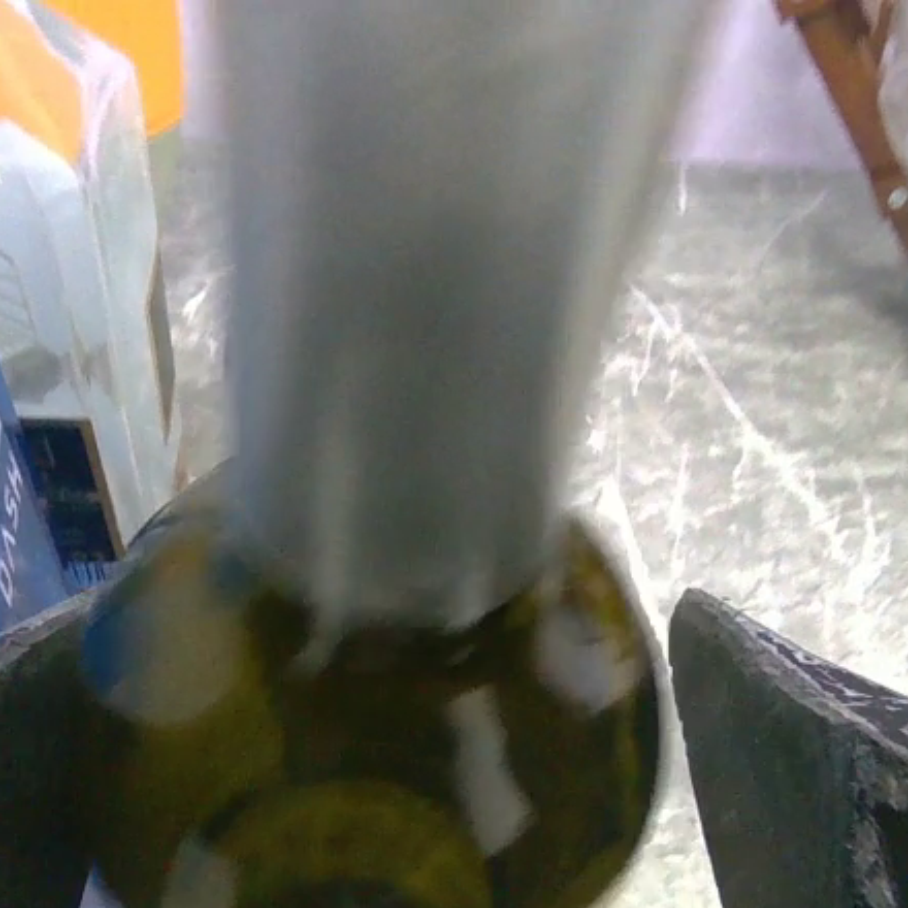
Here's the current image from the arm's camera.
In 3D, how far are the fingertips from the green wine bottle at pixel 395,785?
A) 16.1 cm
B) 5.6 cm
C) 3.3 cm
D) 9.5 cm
B) 5.6 cm
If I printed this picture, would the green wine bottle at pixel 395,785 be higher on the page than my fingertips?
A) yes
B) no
B) no
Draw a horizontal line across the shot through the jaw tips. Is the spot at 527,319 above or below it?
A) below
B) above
B) above
